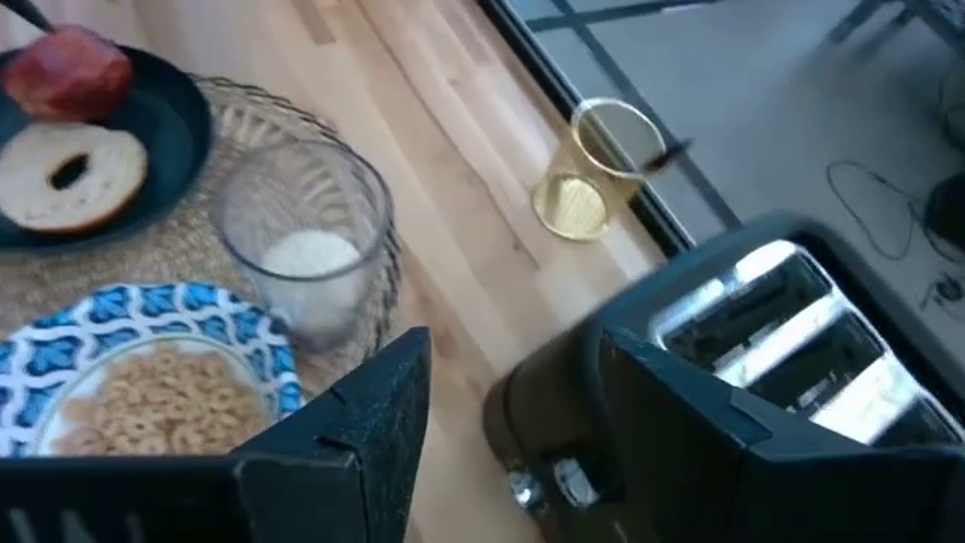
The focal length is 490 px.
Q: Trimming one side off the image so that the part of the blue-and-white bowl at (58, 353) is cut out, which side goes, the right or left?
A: Left.
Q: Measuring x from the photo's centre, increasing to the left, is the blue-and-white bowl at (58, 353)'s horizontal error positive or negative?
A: Positive.
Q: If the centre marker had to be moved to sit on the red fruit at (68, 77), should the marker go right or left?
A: Left.
